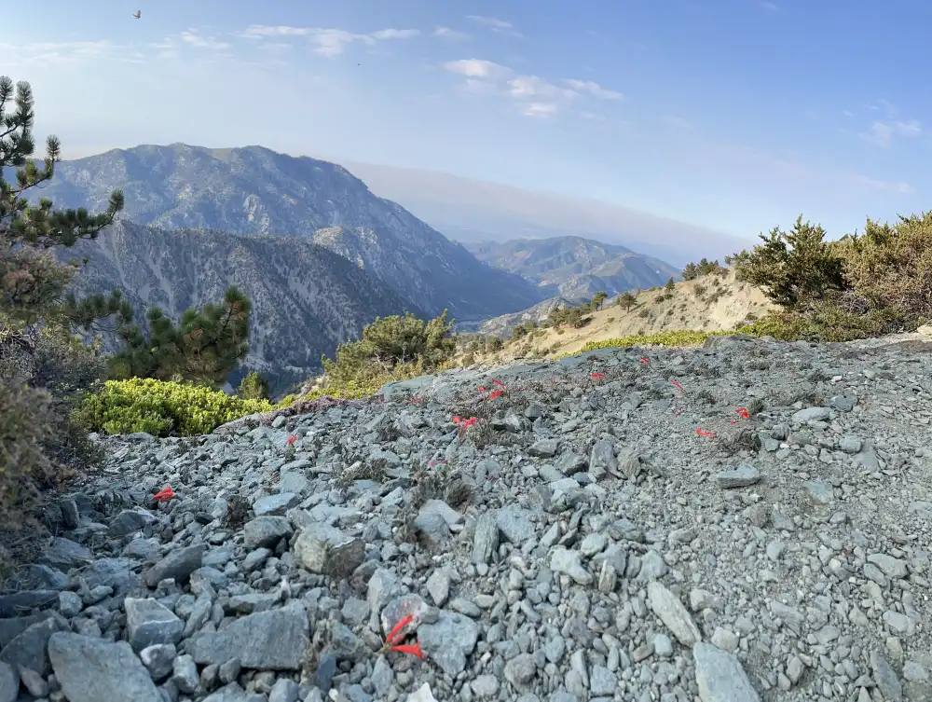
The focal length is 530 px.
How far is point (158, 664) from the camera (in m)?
3.59
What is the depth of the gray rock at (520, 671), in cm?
378.8
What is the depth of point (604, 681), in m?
3.76
